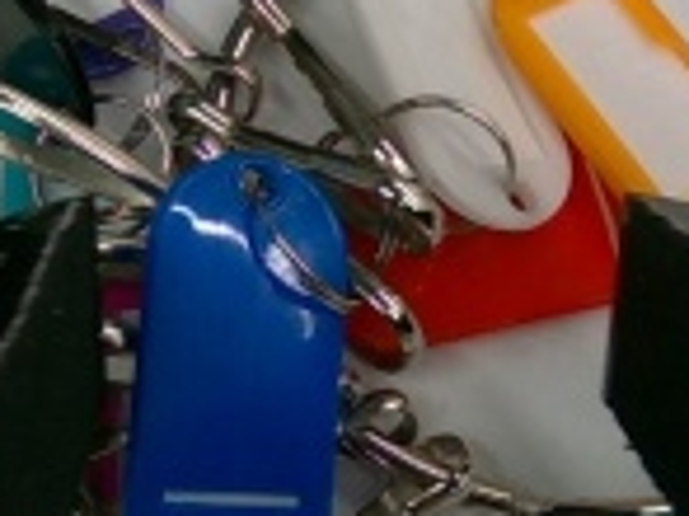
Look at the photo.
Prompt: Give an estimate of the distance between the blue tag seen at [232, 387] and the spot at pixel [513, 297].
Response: About 4 centimeters.

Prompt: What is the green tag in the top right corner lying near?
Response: That tag is orange, not green.

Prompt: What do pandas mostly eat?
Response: Giant pandas mostly eat bamboo.

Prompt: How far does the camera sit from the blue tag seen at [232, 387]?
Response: Roughly 10 centimeters.

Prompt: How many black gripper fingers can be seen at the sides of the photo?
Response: Two fingers.

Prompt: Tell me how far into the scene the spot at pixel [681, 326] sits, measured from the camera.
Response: Depth: 8 centimeters.

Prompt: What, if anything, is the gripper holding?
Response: The gripper doesn't appear to be holding anything.

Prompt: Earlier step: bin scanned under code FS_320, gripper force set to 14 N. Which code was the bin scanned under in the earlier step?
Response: The bin was scanned under code FS_320.

